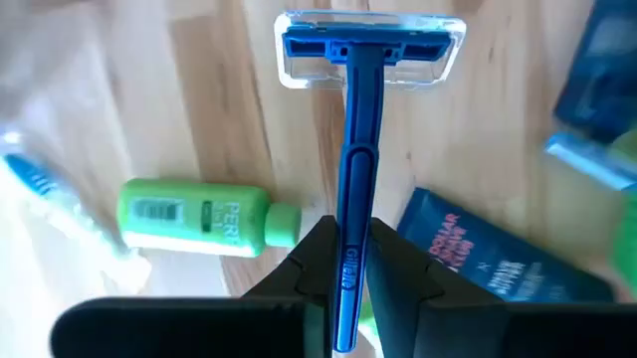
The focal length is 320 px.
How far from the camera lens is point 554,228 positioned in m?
0.17

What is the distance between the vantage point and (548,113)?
158 millimetres

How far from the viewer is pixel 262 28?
16.7 cm

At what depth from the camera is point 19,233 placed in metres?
0.22

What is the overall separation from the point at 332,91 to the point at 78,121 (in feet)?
0.51

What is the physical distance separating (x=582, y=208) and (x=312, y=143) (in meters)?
0.14

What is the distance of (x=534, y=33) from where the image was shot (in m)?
0.15

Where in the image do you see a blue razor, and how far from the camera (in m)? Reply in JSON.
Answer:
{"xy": [354, 149], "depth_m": 0.085}

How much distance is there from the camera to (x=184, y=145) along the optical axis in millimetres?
187

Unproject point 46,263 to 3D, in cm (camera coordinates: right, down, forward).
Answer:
(-18.9, 5.6, 22.0)

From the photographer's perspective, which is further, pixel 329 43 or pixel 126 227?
pixel 126 227

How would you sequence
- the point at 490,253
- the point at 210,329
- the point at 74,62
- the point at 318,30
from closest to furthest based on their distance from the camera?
the point at 210,329 → the point at 318,30 → the point at 490,253 → the point at 74,62

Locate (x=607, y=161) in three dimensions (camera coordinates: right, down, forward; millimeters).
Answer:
(130, -9, 145)

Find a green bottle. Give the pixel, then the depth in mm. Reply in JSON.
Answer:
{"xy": [194, 216], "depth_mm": 167}

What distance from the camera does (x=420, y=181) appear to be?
174mm

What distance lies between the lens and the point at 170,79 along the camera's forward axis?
0.589 ft

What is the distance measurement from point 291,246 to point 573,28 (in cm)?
17.3

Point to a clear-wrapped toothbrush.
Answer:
[41,189]

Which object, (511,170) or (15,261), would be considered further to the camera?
(15,261)

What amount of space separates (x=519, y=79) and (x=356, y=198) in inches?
4.86
